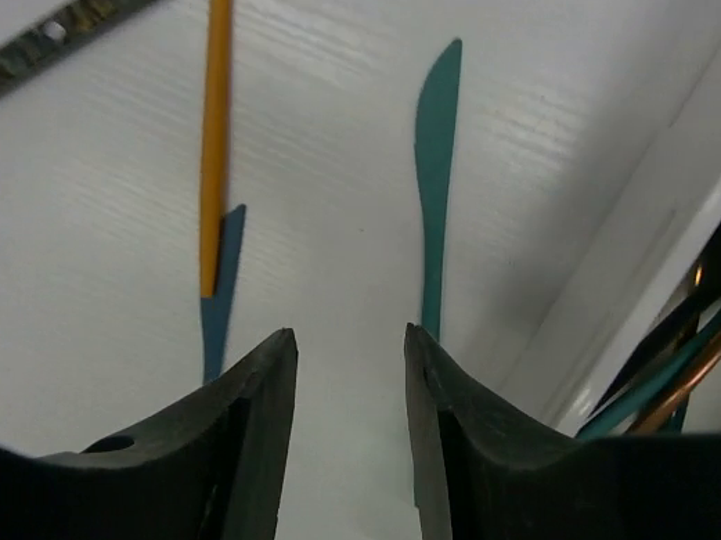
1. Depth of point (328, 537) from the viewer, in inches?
around 10.0 inches
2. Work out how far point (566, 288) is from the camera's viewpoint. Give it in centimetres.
around 20.5 centimetres
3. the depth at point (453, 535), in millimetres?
around 64 millimetres
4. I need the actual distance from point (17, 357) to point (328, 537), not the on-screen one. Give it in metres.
around 0.162 metres
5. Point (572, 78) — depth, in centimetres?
around 18.6 centimetres
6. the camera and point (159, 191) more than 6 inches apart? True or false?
true
